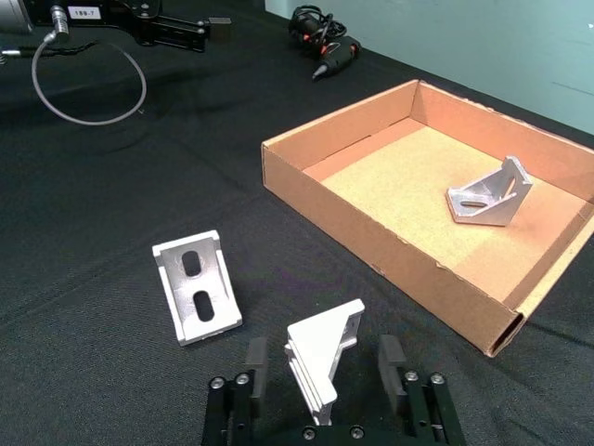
Input: What distance separates the spot at pixel 337,348 from the camera?
Output: Around 163 mm.
Input: What depth does the camera see the spot at pixel 368,368 at?
Output: Around 192 mm.
Input: From this vantage point, how far off is the spot at pixel 351,180?
Output: Around 307 mm.
Input: Find the distance between the spot at pixel 337,348 and the spot at pixel 351,180.
Output: Around 173 mm.
